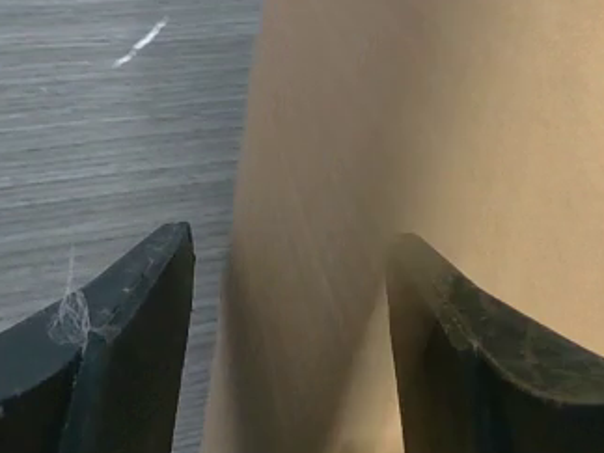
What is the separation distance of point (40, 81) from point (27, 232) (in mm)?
50

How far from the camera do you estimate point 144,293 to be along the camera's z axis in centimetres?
10.8

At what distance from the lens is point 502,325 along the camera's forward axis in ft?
0.312

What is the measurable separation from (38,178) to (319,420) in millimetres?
132

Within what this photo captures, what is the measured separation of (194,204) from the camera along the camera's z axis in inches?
9.48

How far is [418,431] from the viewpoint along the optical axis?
11.6 centimetres

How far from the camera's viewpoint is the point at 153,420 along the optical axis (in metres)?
0.114

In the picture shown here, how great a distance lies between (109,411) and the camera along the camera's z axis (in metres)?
0.088

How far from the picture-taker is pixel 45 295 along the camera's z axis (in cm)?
22.7

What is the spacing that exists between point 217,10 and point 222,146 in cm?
4.9

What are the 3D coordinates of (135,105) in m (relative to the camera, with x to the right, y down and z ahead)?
(-0.056, -0.040, 0.240)

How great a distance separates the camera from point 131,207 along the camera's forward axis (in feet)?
0.774

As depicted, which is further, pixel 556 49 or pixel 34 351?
pixel 556 49

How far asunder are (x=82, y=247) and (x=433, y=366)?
6.15 inches

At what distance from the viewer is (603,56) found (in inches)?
8.47

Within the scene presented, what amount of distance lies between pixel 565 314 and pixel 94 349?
178 mm

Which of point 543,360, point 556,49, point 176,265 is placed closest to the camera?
point 543,360

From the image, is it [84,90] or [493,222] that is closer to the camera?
[493,222]

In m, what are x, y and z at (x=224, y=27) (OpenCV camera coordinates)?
(-0.027, -0.070, 0.251)

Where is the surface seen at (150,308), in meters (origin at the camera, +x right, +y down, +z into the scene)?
(-0.023, 0.012, 0.110)

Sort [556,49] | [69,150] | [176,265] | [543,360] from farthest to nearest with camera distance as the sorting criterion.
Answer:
[69,150]
[556,49]
[176,265]
[543,360]

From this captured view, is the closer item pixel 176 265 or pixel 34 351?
pixel 34 351
